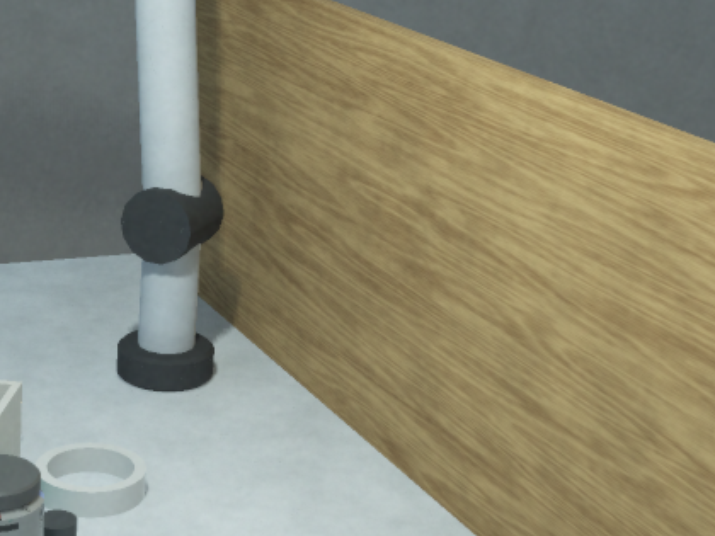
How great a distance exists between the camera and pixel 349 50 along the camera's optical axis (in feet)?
4.823

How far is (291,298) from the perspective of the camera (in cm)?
162.4

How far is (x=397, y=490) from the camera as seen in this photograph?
1.407m

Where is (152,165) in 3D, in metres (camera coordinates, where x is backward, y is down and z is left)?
(-1.519, -0.101, 0.204)

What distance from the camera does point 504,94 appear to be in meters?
1.247

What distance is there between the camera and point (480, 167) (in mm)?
1286

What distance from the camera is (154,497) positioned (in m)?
1.351

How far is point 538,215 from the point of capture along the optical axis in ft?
3.998

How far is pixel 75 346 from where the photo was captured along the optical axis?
1665mm

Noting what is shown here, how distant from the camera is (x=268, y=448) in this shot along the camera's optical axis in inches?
57.75
